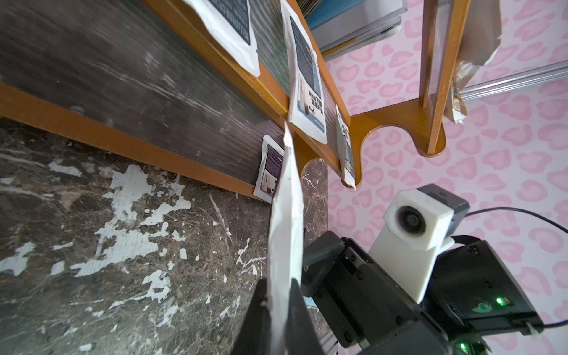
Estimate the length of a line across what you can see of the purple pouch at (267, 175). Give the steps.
True size ≈ 12.7 cm
Opposite edges: (263, 200), (274, 139)
Apparent size = √((274 − 263)² + (200 − 139)²) = 62 px
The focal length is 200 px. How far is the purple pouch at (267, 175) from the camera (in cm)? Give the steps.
Distance from the camera = focal length × true size ÷ apparent size = 200 × 12.7 ÷ 62 = 41.0 cm
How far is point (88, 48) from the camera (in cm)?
19.1
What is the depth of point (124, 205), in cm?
20.4
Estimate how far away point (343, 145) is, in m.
0.326
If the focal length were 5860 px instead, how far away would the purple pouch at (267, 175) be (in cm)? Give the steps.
Distance from the camera = focal length × true size ÷ apparent size = 5860 × 12.7 ÷ 62 = 1200.4 cm
